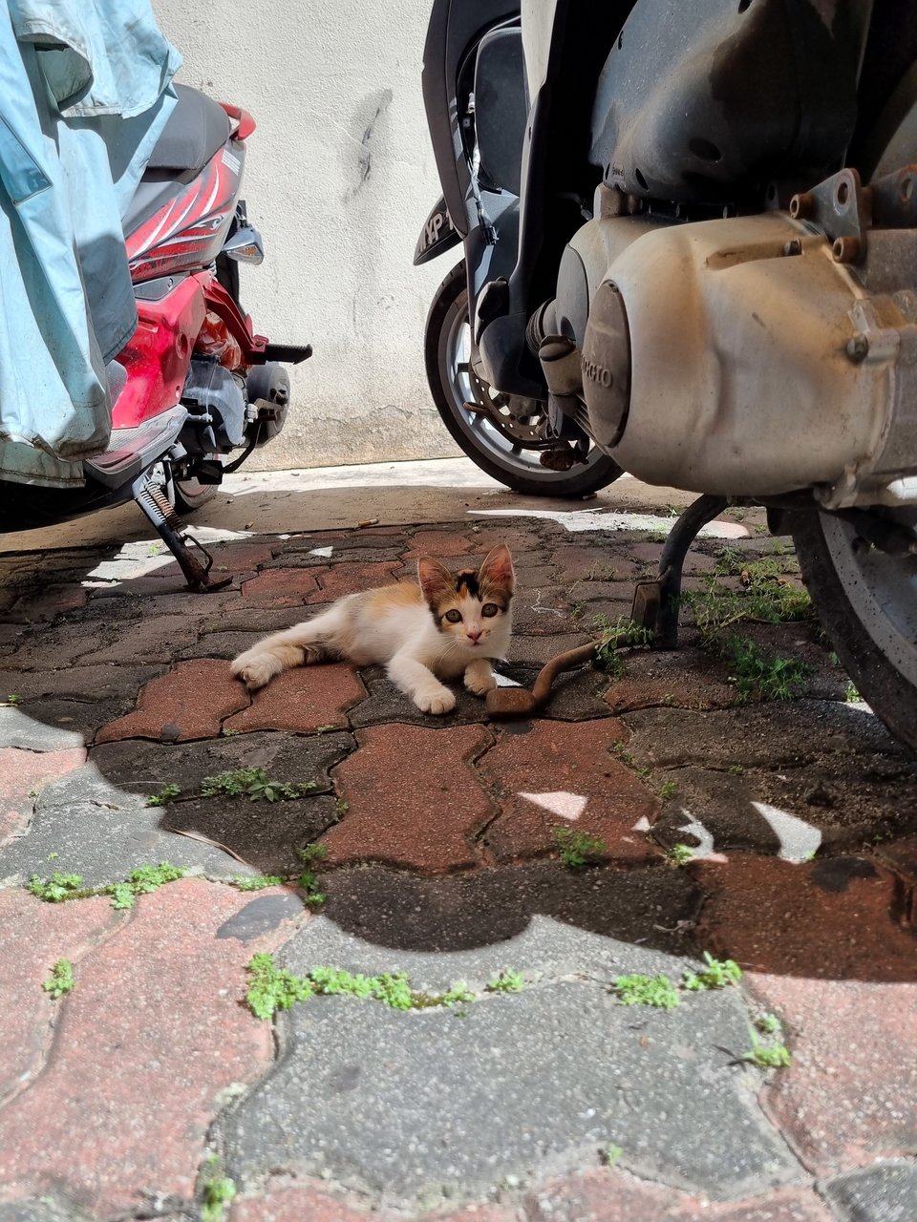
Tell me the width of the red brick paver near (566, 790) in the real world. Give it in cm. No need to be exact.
12 centimetres
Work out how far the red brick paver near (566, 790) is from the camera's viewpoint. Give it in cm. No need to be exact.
89 centimetres
